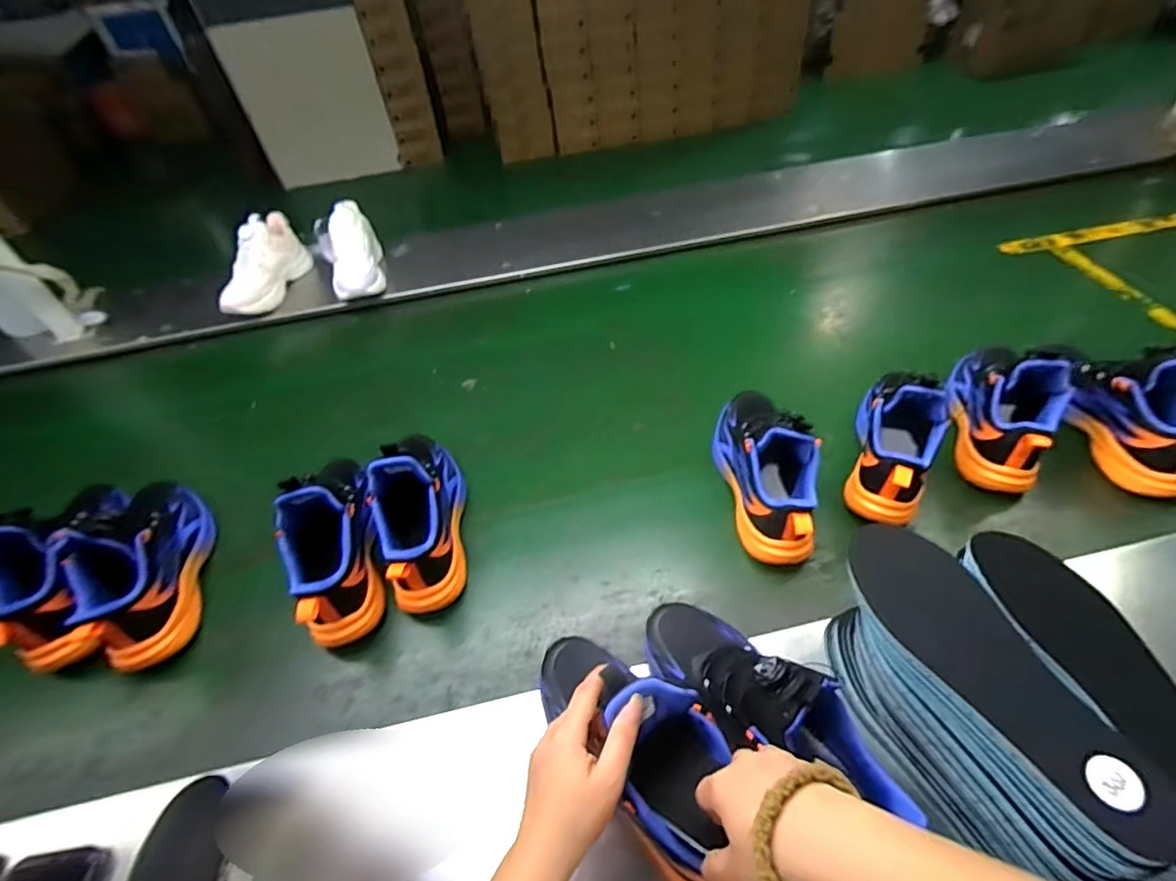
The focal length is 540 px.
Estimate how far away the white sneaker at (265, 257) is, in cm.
106.5
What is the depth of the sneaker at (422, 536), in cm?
66.7
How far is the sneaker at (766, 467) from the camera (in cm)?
67.3
